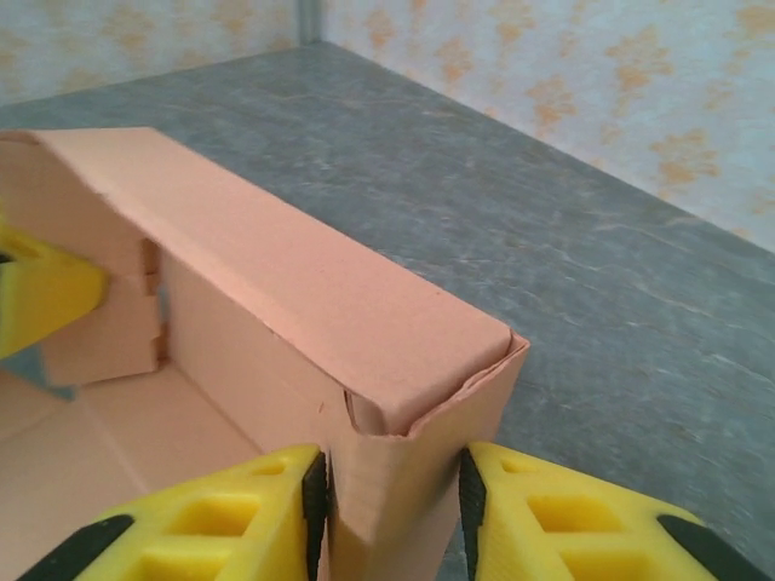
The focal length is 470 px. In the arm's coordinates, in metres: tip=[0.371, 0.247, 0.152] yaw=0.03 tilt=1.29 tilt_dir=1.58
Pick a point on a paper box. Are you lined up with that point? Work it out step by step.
Paper box: at (308, 339)
Where the gripper would land if lowered straight down: (394, 464)
Offset right in the picture ~ -0.016 m
Offset up in the picture ~ 0.006 m
Picture right, in the arm's axes = (cos(yaw), sin(yaw)) = (cos(0.03), sin(0.03)) = (1.000, 0.030)
Picture up, in the arm's axes = (-sin(yaw), cos(yaw)) = (-0.030, 1.000)
Move = offset right * picture right + offset up * picture up = -0.016 * (1.000, 0.030) + 0.006 * (-0.030, 1.000) = (-0.016, 0.006) m
Goal = tip + move = (0.371, 0.247) + (-0.016, 0.006) = (0.355, 0.253) m
Distance to move = sqrt((-0.016)**2 + 0.006**2) = 0.017 m
Lined up (within 0.02 m)? 0.017 < 0.02, so yes
